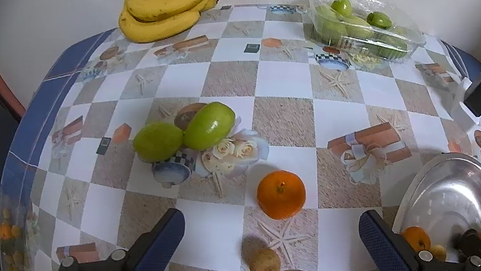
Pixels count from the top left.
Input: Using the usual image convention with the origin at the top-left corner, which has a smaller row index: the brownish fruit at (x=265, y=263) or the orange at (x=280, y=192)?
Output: the orange
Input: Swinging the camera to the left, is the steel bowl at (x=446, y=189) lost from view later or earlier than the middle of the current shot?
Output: earlier
